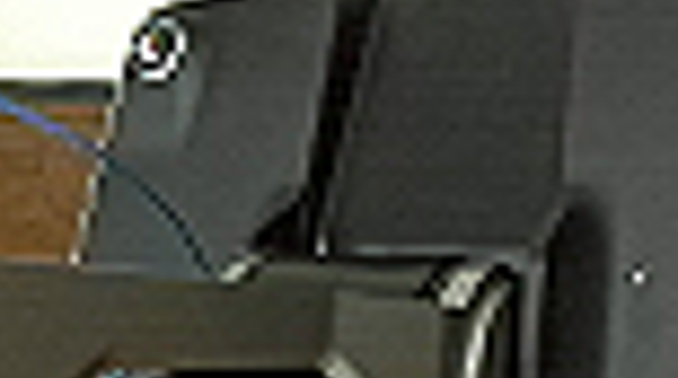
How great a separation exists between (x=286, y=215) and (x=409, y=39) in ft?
0.550

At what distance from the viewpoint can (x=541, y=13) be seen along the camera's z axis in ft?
1.810

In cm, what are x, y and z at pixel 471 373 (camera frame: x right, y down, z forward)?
(6.7, 9.3, 39.5)

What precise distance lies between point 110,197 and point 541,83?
0.375 meters

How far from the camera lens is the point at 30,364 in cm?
21.5

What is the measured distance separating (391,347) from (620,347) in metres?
0.142

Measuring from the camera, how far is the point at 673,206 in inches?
16.91

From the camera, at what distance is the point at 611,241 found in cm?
44.0

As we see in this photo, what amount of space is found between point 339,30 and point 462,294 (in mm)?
275

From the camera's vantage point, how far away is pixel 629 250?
1.426 ft

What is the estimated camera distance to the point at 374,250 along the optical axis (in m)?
0.559

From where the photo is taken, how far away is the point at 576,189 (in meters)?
0.458

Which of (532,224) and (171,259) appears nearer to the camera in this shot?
(532,224)

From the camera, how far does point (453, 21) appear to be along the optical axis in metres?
0.598

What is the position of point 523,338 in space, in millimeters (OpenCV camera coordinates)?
(100, 81, 420)

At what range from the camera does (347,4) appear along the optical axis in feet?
2.029

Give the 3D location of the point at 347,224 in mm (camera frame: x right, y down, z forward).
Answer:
(8, 26, 584)

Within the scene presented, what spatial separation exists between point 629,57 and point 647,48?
0.037 ft

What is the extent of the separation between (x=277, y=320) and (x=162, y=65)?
0.423 metres
